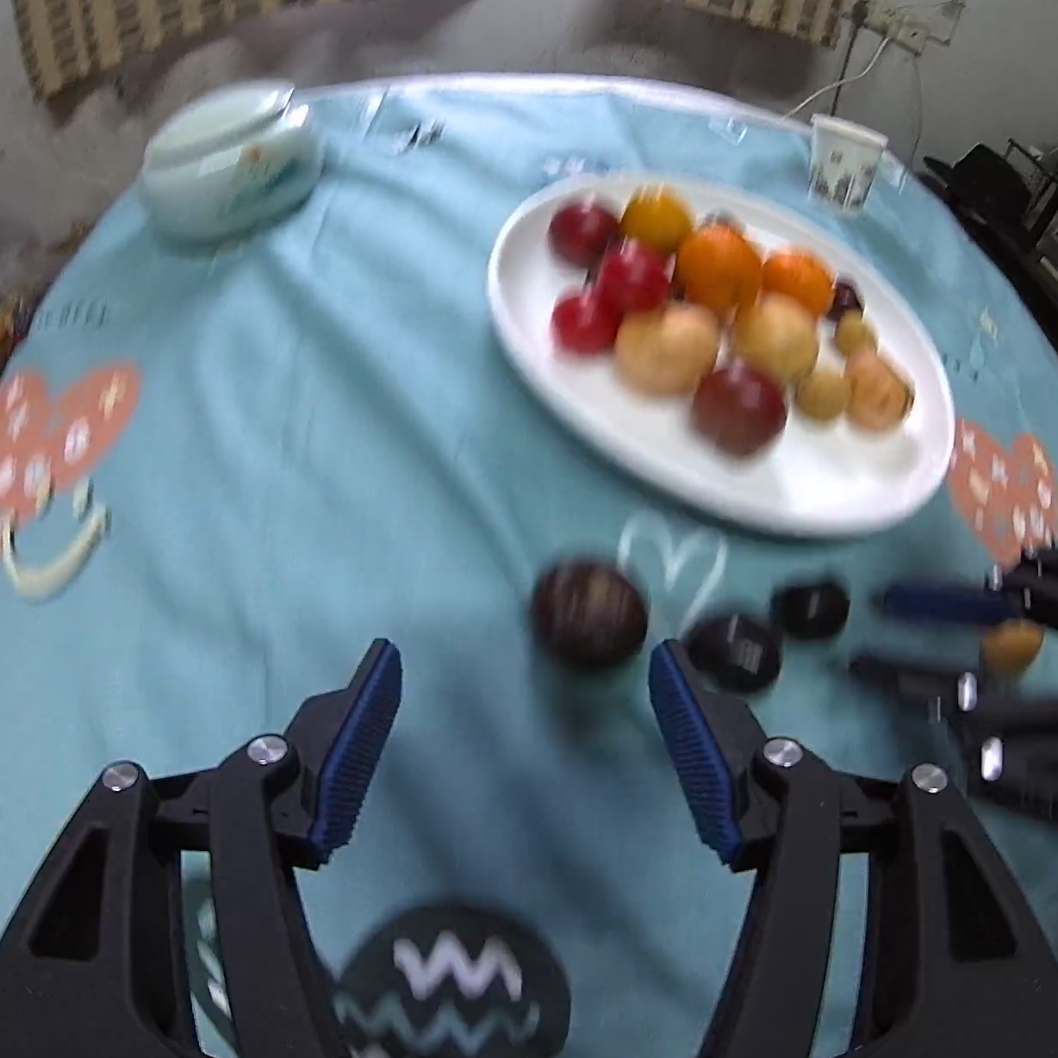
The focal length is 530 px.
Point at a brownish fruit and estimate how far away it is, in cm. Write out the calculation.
Pixel: (590, 613)
Endpoints: (530, 614), (648, 614)
Size in the image = 648 - 530 = 118 px
Actual size ~ 4.0 cm
Distance = focal length * actual size / size in the image = 530 * 4.0 / 118 = 18.0 cm
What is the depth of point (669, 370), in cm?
20.2
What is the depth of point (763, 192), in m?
0.349
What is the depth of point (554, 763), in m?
0.162
